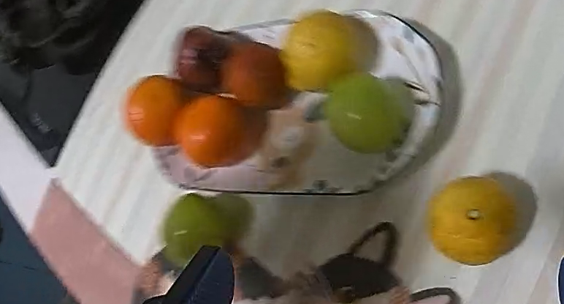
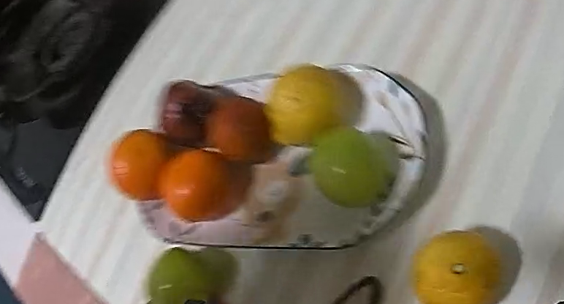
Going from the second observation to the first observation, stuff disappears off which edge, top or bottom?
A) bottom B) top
B

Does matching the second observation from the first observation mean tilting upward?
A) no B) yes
B

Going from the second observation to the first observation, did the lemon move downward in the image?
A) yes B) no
B

